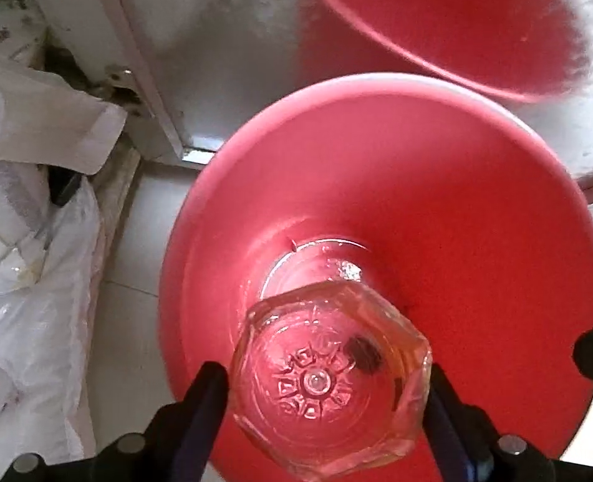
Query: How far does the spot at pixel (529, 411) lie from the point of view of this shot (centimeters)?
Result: 15
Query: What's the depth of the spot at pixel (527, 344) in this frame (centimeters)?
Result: 17
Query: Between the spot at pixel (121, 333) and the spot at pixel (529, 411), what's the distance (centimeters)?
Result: 30
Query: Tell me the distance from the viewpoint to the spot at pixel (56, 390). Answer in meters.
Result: 0.21
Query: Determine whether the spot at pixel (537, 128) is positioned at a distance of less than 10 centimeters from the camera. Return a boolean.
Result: false
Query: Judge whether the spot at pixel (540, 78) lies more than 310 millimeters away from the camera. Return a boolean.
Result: false
